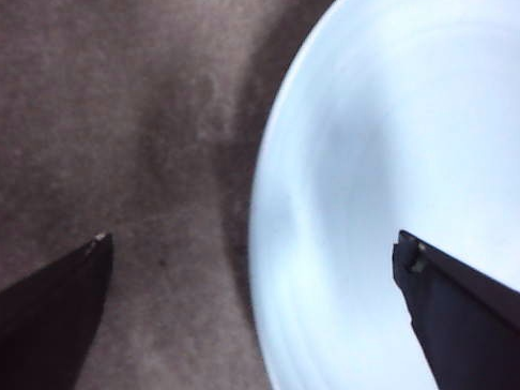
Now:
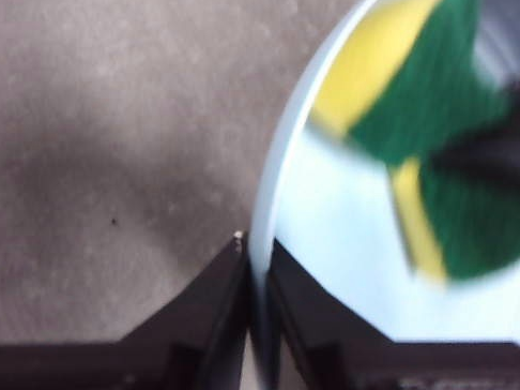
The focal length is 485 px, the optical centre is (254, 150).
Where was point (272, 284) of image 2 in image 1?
on the gripper
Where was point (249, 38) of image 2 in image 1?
out of view
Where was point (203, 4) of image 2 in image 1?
out of view
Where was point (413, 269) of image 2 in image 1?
out of view
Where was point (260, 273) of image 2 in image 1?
on the gripper
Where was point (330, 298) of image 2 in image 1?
on the gripper
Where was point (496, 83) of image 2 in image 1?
out of view
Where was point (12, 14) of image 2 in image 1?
out of view
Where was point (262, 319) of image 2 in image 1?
on the gripper
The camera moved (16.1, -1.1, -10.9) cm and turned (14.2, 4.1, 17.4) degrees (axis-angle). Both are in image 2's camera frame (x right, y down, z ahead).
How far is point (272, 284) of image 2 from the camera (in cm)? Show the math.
Same point in image 1: it moves with the camera, so can't triangulate
Depth by eye ≈ 10.1 cm
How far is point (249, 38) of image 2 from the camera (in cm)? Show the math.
Same point in image 1: out of view, so can't triangulate
Depth by eye ≈ 38.4 cm
